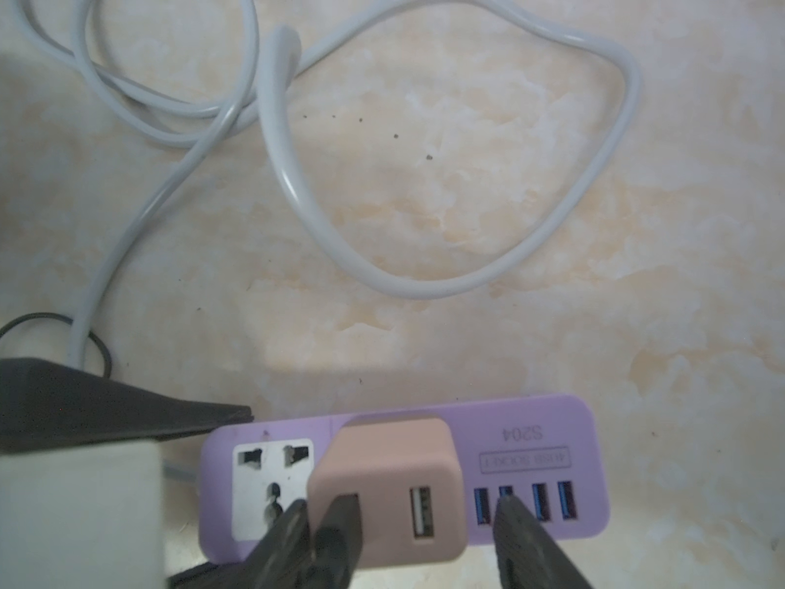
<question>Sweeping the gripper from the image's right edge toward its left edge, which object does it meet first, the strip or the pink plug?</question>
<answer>the strip</answer>
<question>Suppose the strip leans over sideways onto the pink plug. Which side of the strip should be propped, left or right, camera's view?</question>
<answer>left</answer>
